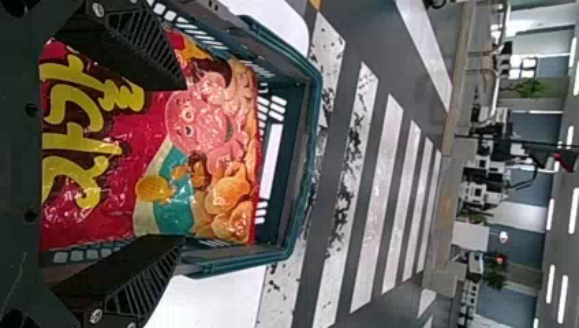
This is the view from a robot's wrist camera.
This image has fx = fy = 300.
Is point (471, 223) at a shallower depth than point (499, 274)? True or false?
=> True
How far does the camera sit from point (469, 187) (m)? Digits only.
=> 7.80
Which one is farther, camera-wise: point (357, 52) or point (553, 187)?
=> point (553, 187)
Which one is deeper in the image, point (408, 55) or point (339, 197)?
=> point (408, 55)
